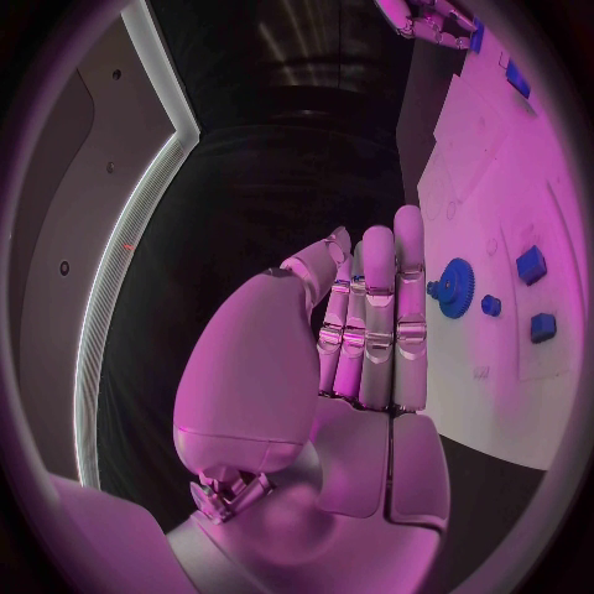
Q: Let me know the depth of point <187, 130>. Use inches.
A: about 41.1 in
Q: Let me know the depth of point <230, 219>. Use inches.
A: about 31.0 in
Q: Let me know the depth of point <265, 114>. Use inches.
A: about 39.1 in
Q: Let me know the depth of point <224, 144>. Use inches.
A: about 40.3 in
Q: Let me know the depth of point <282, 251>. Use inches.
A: about 27.4 in
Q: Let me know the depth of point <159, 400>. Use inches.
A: about 24.2 in
